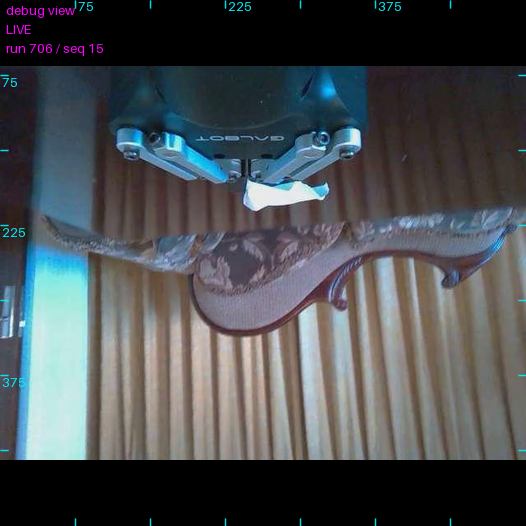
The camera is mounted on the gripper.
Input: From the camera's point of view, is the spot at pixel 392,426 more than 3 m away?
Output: no
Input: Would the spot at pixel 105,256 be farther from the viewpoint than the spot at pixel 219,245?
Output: yes
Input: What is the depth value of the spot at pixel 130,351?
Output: 2.36 m
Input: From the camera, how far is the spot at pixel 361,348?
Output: 2.14 m
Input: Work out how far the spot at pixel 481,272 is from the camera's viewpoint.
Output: 2.12 m
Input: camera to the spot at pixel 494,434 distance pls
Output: 1.98 m
